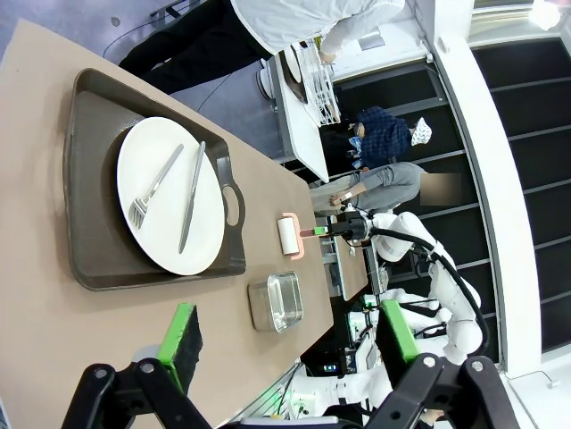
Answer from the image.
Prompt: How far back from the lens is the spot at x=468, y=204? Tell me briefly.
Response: The camera is 4.13 metres from the spot at x=468, y=204.

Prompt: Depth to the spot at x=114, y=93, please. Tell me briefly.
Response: Around 0.40 metres.

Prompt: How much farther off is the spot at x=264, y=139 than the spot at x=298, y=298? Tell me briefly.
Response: The gap is 2.20 metres.

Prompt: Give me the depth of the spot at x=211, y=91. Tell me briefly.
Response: 2.26 metres or so.

